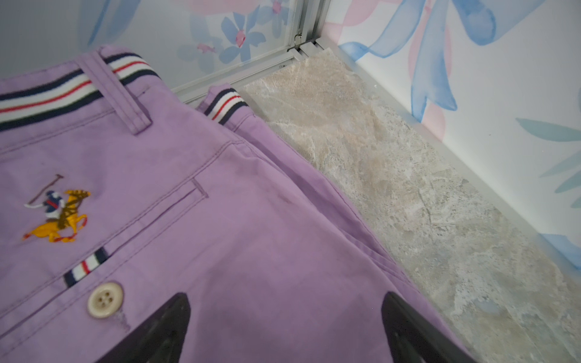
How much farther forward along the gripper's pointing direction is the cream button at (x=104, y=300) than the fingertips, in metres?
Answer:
0.007 m
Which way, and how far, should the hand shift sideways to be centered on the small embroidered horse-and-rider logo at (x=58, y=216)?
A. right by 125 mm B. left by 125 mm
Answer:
B
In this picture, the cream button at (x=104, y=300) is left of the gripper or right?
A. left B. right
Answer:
A
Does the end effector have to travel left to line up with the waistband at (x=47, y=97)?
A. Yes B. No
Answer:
A
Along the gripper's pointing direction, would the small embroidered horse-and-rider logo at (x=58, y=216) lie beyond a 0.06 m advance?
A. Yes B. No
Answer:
B
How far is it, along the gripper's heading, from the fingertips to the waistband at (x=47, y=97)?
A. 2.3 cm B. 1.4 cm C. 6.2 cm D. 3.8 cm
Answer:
C
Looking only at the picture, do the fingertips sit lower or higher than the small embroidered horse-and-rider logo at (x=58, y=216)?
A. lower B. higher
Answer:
A
